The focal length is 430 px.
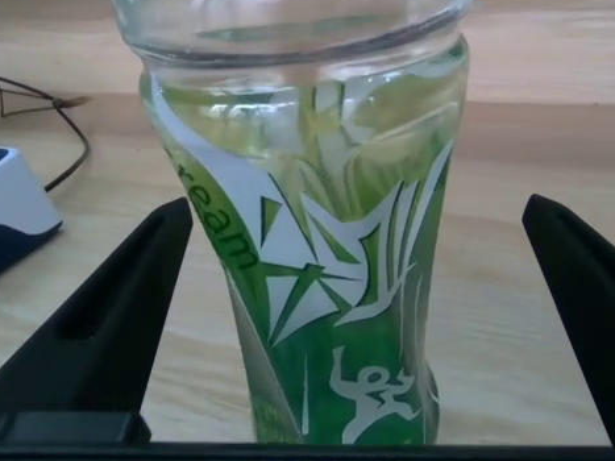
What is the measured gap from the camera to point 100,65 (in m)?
0.614

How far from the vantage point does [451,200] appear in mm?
303

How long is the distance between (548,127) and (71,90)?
65.1 cm

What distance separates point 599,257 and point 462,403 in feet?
0.391

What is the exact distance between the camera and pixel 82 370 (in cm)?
6.9

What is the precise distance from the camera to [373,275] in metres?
0.087

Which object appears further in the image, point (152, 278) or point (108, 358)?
point (152, 278)

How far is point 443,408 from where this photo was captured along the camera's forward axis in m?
0.186

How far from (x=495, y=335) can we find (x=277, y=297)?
0.164 metres

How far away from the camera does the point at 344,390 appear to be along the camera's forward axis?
109mm

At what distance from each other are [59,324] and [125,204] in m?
0.307

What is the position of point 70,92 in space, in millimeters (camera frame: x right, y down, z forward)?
(-358, -209, 660)

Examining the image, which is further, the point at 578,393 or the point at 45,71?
the point at 45,71

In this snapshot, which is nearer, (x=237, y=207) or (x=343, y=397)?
(x=237, y=207)

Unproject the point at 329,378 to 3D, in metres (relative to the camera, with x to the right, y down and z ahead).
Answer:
(0.006, 0.036, 0.105)

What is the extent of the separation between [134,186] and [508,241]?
310mm

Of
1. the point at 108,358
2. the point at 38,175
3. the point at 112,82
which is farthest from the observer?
the point at 112,82

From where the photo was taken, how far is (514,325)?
0.214m

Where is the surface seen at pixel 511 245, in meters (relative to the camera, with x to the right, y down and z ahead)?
(0.126, 0.009, 0.259)

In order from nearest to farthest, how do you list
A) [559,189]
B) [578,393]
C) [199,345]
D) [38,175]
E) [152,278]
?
[152,278] < [578,393] < [199,345] < [559,189] < [38,175]

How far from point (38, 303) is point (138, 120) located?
0.981ft

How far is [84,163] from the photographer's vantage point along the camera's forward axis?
0.444m

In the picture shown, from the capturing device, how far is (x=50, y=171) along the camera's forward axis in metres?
0.429
